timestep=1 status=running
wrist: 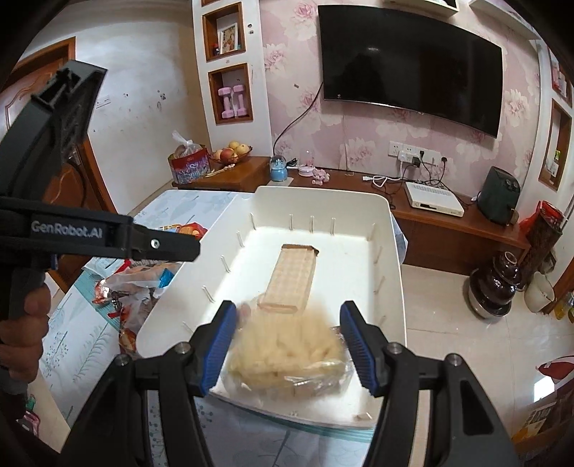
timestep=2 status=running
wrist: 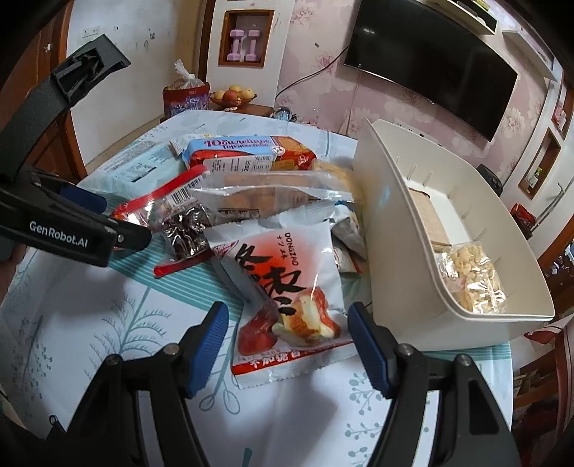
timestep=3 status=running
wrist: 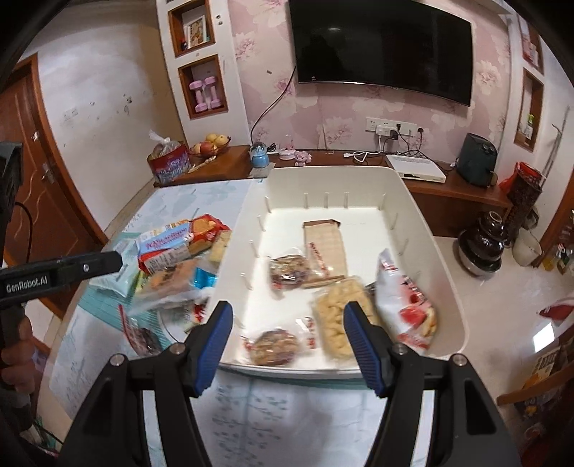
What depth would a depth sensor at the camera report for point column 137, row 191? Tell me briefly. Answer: Depth: 76.2in.
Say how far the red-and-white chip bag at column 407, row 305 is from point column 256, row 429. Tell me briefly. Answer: That's roughly 8.1in.
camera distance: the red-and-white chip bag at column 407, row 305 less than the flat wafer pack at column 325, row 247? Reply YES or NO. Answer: YES
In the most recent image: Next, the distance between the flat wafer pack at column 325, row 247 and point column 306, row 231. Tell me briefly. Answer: Just about 2.0in.
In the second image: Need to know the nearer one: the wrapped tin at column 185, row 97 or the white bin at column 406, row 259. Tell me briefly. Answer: Looks like the white bin.
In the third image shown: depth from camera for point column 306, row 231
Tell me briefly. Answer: 14.0in or so.
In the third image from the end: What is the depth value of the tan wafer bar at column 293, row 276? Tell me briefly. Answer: Around 11.9in.
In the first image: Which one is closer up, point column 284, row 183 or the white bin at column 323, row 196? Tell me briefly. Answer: The white bin at column 323, row 196 is nearer.
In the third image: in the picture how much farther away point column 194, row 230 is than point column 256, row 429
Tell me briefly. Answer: Around 6.5in deeper.
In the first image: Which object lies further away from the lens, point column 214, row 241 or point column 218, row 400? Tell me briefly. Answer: point column 214, row 241
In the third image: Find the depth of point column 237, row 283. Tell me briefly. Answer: The camera is 10.1in from point column 237, row 283.
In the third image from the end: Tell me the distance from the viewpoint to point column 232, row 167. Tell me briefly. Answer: About 45.5in from the camera.
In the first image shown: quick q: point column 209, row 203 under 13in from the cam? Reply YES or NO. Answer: NO
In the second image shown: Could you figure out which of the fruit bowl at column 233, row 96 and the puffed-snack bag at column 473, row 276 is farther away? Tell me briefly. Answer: I think the fruit bowl.
